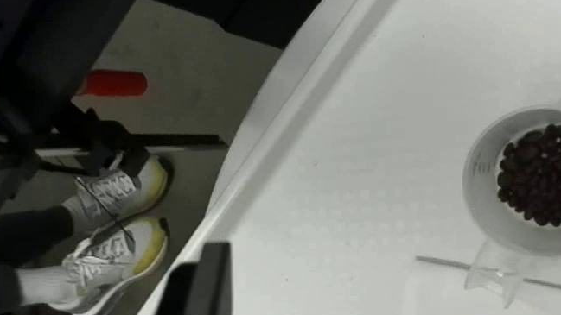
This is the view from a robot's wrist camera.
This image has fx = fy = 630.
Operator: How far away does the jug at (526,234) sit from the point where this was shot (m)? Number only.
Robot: 0.405
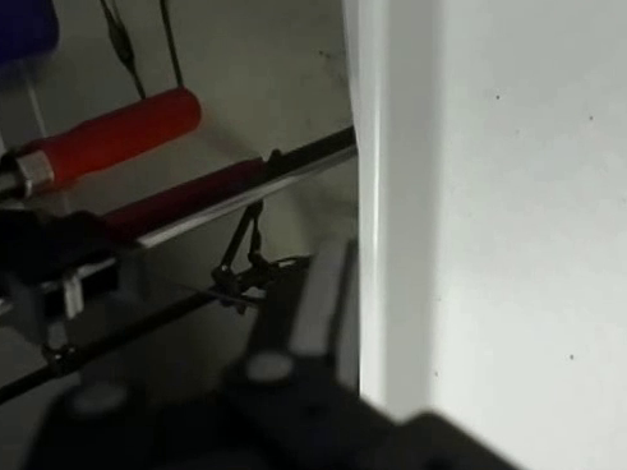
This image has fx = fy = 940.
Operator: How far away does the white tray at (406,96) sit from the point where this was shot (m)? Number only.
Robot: 0.320
